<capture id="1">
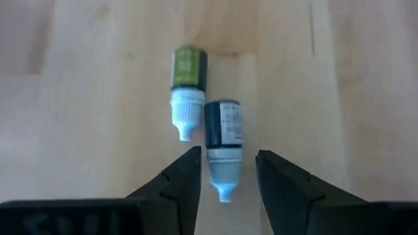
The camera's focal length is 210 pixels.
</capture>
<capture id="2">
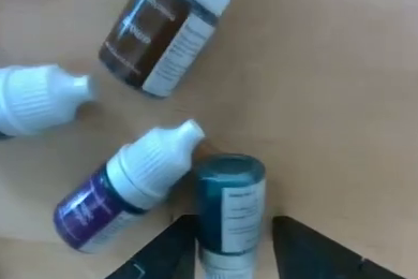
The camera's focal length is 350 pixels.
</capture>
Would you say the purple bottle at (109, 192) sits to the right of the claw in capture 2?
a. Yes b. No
b. No
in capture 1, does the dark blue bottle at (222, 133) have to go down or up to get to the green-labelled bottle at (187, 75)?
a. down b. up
b. up
